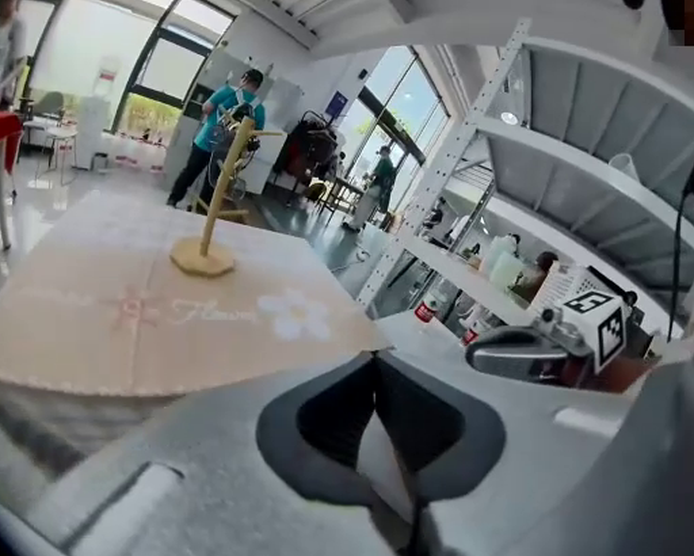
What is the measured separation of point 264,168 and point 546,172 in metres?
3.208

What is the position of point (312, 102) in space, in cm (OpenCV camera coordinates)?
(-68.3, -289.1, 272.2)

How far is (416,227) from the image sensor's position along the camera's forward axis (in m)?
0.565

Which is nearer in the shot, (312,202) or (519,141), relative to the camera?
(519,141)

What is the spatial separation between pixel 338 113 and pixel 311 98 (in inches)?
24.63

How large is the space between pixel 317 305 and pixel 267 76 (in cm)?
325.4

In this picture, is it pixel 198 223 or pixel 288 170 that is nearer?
pixel 198 223

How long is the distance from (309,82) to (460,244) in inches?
139.98

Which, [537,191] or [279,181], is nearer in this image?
[537,191]

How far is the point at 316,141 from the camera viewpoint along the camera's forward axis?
2.743 metres

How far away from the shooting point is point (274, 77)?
6.616 feet

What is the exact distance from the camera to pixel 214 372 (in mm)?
279

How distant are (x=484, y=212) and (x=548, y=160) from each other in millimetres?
606

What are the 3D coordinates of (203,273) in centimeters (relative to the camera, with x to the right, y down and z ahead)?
(-31.7, -0.4, 42.0)

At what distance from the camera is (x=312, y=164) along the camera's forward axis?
9.710ft

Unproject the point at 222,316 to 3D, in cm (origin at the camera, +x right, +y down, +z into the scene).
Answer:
(-23.6, 7.6, 37.1)

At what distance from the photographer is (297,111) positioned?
2.694 metres

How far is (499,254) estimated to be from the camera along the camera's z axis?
1.857 feet

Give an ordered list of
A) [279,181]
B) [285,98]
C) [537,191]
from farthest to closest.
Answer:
[279,181] → [285,98] → [537,191]

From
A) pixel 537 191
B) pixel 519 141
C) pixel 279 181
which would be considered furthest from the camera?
pixel 279 181

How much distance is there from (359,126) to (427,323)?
14.171 feet

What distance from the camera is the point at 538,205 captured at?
0.649m

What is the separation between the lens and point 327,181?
11.799ft
